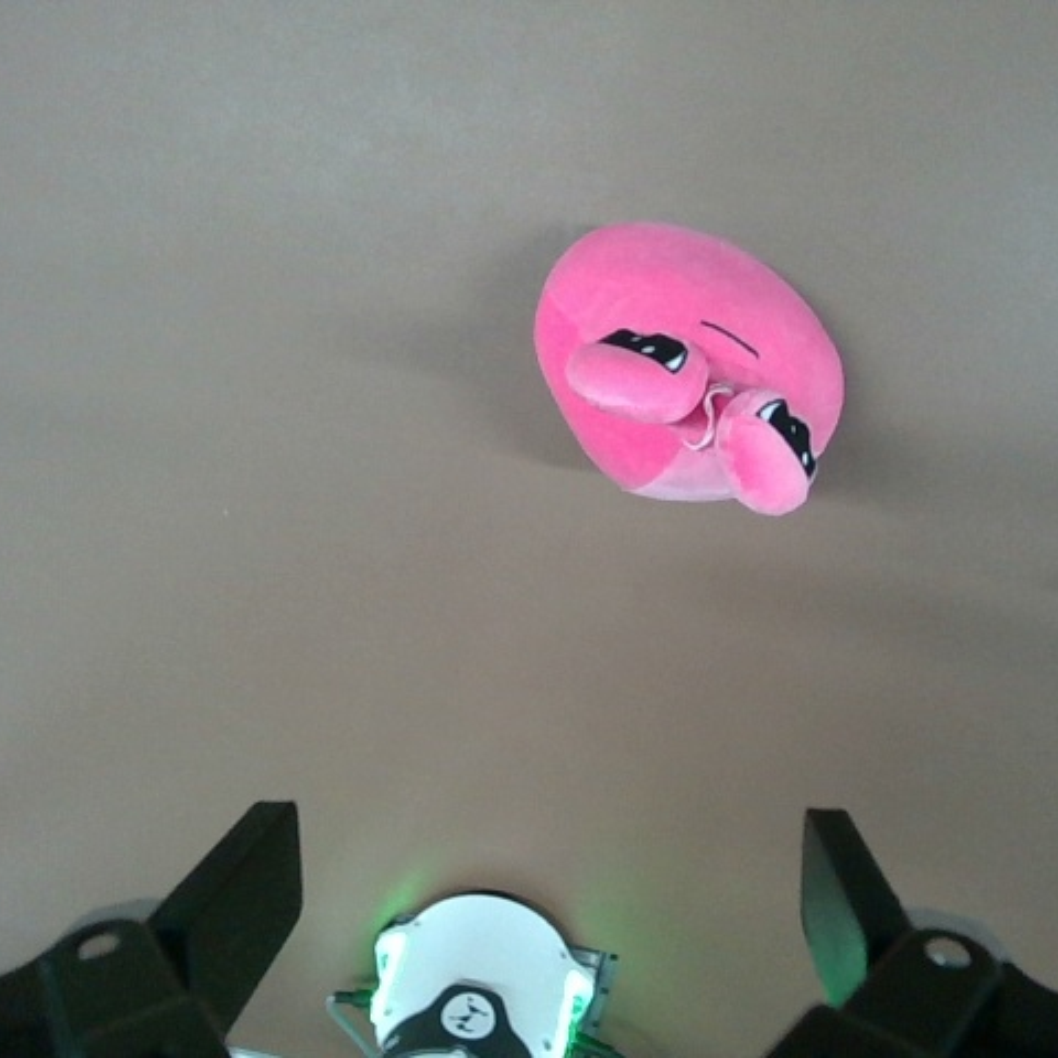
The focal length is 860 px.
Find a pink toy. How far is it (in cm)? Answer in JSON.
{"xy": [691, 369], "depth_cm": 37.7}
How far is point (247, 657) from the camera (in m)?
0.647
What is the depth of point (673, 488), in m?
0.454
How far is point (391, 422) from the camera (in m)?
0.583
